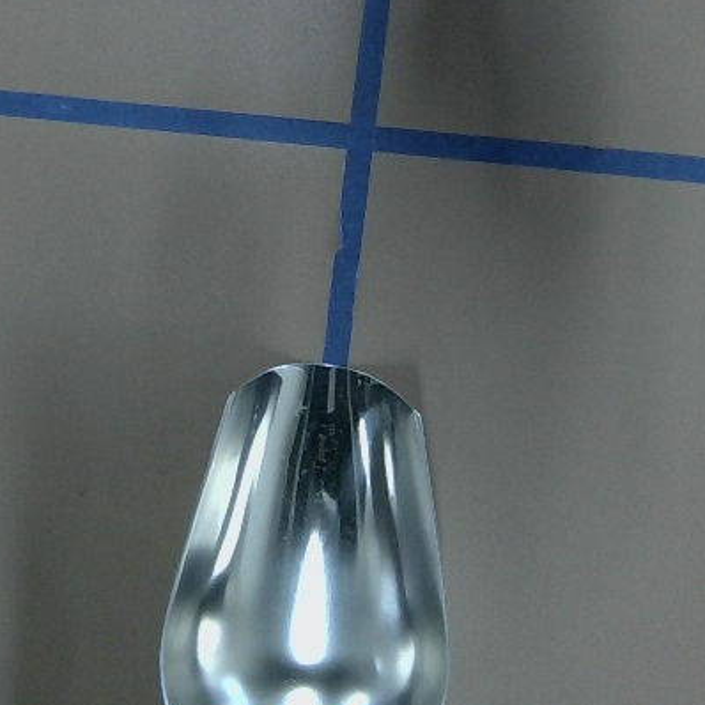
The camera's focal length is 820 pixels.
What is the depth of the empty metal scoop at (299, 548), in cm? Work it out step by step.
Physical size ≈ 9.3 cm
Opposite edges: (185, 548), (438, 548)
Size in pixels = 438 − 185 = 253 px
Distance from the camera = focal length × physical size / size in pixels = 820 × 9.3 / 253 = 30.1 cm
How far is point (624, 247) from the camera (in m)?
0.315
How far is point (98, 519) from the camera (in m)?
0.325
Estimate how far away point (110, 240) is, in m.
0.327
